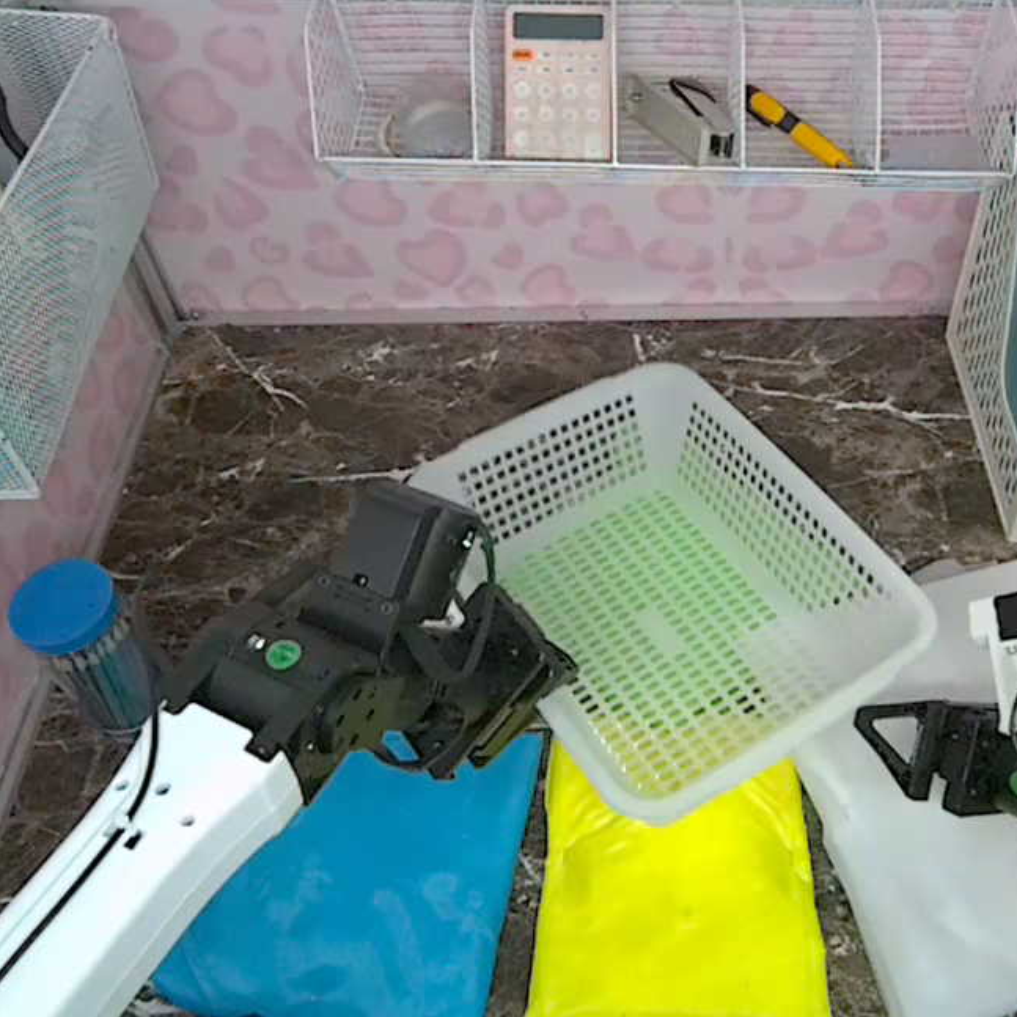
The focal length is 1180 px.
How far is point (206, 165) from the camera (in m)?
1.130
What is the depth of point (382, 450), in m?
1.131
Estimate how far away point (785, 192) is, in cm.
116.6
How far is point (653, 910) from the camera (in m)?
0.824
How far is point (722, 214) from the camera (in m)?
1.189
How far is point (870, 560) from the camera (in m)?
0.848
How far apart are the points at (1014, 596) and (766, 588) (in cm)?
21.8
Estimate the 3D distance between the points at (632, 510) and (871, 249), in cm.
40.2
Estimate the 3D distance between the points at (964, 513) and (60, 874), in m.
0.804
